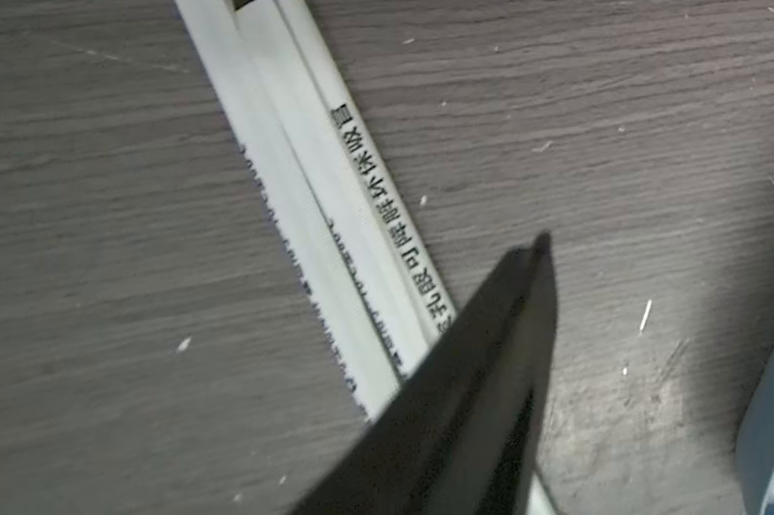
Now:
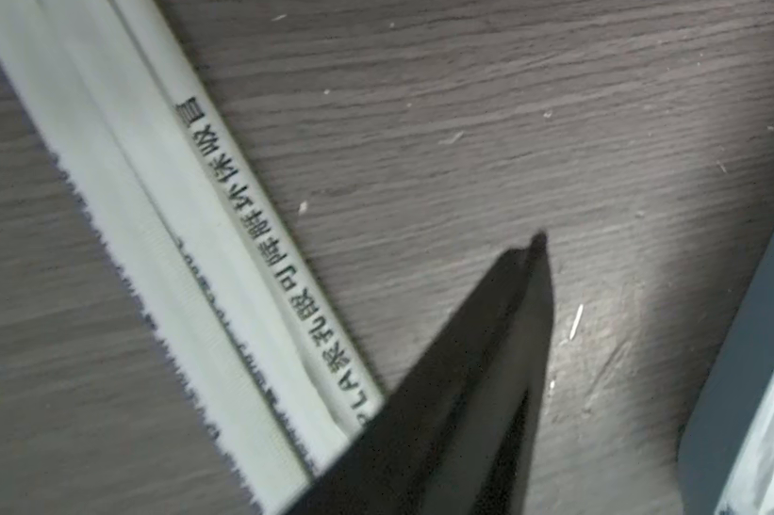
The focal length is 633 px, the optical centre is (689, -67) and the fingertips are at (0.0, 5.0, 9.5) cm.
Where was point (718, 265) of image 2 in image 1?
[771, 272]
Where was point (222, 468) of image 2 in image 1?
[357, 418]
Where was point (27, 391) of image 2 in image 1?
[213, 340]
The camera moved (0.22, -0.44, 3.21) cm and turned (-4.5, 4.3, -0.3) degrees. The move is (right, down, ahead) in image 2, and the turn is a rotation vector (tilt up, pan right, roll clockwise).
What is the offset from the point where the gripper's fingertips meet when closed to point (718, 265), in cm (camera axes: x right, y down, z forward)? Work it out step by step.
Same point in image 1: (771, 272)
Lens distortion: small
Corrected for the turn = (771, 272) rotated by (4.5, -4.3, 0.3) degrees = (719, 209)
Shift in y = 209 - 265 = -56 px
Pixels from centre = 209 - (-67) = 276 px
Depth = (focal length · move down - pixels from centre · move ahead) / shift = (633 · (-0.44) - 276 · 3.21) / (-56) = (-278.52 - 885.96) / (-56) = -1164.48 / (-56) = 20.8 cm
Right of the camera ≈ 1.0 cm
Down from the camera ≈ 10.2 cm
Offset = (right, down, depth) - fingertips = (1.0, 10.2, 20.8) - (0.0, 5.0, 9.5) = (1.0, 5.2, 11.3) cm
Between the fingers? no
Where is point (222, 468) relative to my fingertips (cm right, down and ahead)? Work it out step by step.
Same point in image 1: (357, 418)
Lens distortion: small
Corrected for the turn = (357, 418) rotated by (4.5, -4.3, 0.3) degrees = (312, 360)
Shift in y = 360 - 468 = -108 px
Pixels from centre = 360 - (-67) = 427 px
Depth = (focal length · move down - pixels from centre · move ahead) / shift = (633 · (-0.44) - 427 · 3.21) / (-108) = (-278.52 - 1370.67) / (-108) = -1649.19 / (-108) = 15.3 cm
Right of the camera ≈ -11.3 cm
Down from the camera ≈ 12.2 cm
Offset = (right, down, depth) - fingertips = (-11.3, 12.2, 15.3) - (0.0, 5.0, 9.5) = (-11.3, 7.2, 5.8) cm
Between the fingers? no
